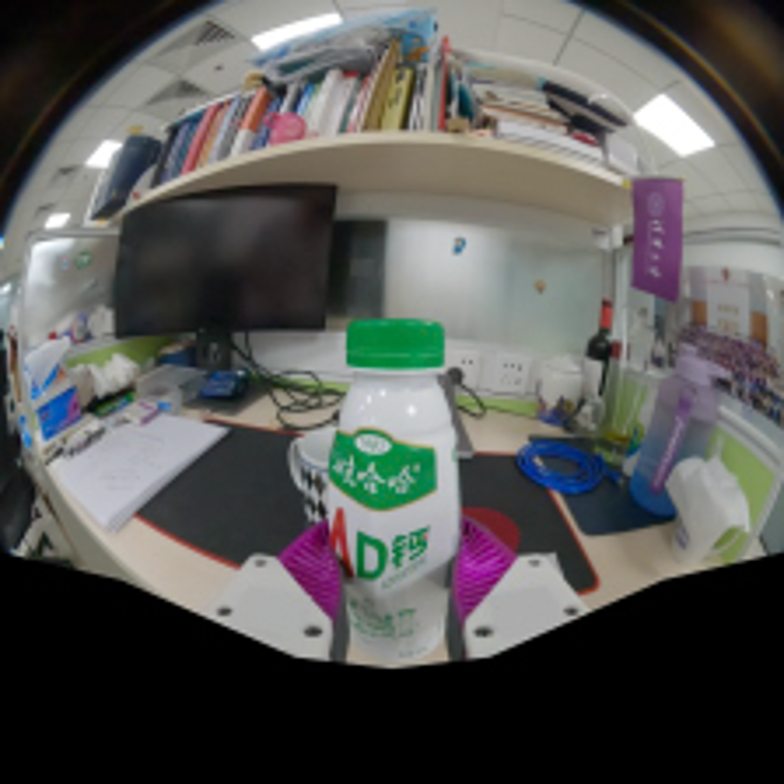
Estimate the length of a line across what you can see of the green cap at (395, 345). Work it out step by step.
Real span ≈ 1.6 cm
Edge pixels: (395, 320), (395, 369)
Apparent span = 369 - 320 = 49 px
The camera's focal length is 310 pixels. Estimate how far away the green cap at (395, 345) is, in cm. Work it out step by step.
Depth = focal length × real span / apparent span = 310 × 1.6 / 49 = 10.1 cm
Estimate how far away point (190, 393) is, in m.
0.57
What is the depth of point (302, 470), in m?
0.26
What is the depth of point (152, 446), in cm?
36.5
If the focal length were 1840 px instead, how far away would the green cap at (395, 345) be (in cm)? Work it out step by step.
Depth = focal length × real span / apparent span = 1840 × 1.6 / 49 = 60.1 cm
